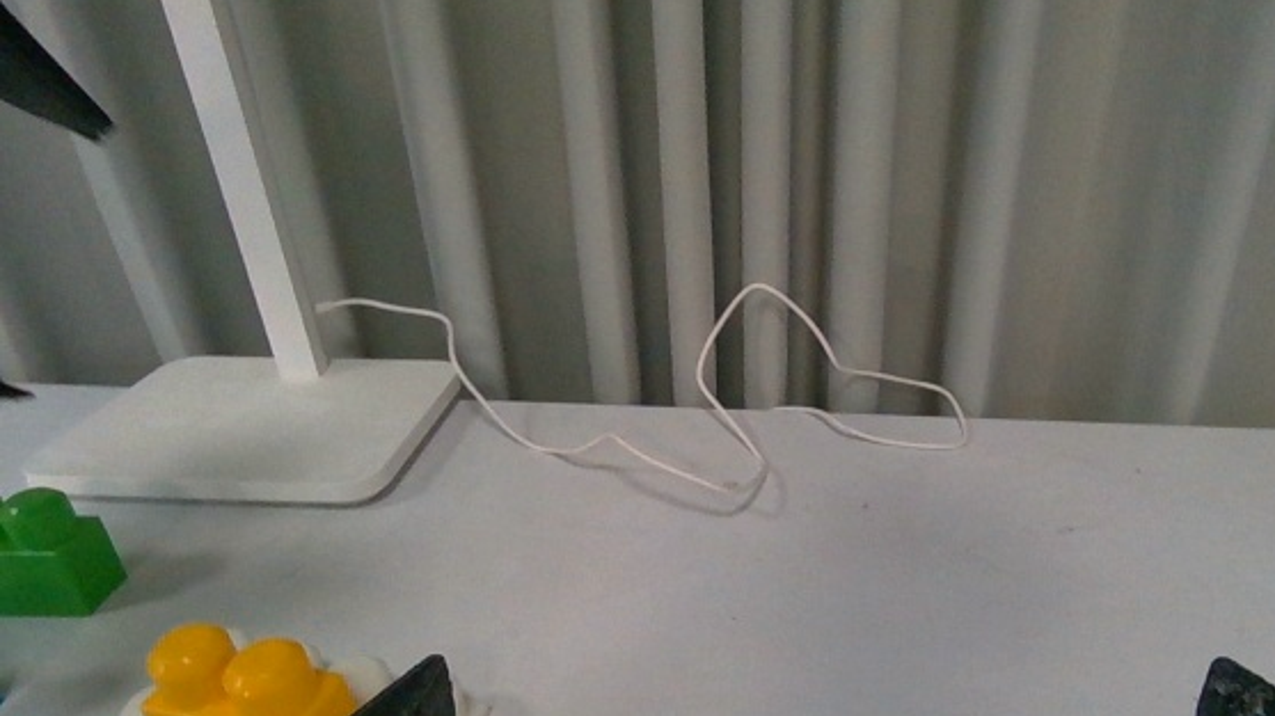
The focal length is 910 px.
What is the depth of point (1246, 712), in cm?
9.1
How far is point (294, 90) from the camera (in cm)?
55.1
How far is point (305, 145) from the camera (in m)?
0.563
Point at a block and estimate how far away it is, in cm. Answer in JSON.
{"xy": [58, 557], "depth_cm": 39.9}
